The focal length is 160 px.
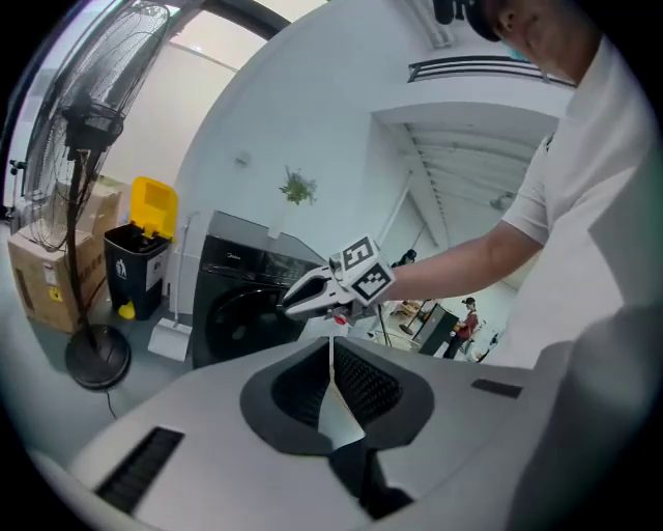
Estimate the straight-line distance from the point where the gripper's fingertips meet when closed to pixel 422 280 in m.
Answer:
0.233

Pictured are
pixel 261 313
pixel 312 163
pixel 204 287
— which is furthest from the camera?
pixel 312 163

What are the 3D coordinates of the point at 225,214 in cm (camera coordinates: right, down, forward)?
(-60.7, -28.4, 77.7)

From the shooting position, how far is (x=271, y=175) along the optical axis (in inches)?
42.47

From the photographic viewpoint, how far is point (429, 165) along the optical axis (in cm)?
195.3

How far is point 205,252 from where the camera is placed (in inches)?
16.94

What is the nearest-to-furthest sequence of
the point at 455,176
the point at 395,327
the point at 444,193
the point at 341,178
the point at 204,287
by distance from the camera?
the point at 204,287, the point at 341,178, the point at 455,176, the point at 444,193, the point at 395,327

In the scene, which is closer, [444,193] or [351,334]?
[351,334]

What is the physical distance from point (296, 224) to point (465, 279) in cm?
132.4

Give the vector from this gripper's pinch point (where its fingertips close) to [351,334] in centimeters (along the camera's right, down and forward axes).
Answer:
(24.8, 84.1, 175.6)

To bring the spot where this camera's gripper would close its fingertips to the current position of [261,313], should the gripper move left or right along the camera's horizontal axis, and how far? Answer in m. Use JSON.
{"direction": "left", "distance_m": 0.325}

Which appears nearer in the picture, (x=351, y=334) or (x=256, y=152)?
(x=256, y=152)

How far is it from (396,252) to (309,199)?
104.06 inches

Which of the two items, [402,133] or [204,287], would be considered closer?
[204,287]

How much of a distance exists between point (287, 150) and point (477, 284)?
138.9 centimetres

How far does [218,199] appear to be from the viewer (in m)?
0.923

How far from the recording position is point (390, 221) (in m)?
2.230

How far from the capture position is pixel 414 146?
1.706 meters

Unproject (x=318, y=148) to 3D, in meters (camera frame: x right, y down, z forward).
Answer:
(-0.111, -0.997, 1.181)

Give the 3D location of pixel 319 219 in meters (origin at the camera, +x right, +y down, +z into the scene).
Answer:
(-0.115, -0.436, 1.505)

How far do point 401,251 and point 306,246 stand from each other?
8.909ft

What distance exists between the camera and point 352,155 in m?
1.396

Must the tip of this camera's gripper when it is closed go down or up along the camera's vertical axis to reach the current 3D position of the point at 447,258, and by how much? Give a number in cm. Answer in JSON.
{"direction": "up", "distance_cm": 6.3}

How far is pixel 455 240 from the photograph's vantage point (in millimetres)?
4146

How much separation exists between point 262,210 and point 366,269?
1191 millimetres

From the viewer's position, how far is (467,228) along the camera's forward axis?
2.988 m

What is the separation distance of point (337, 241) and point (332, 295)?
61.23 inches
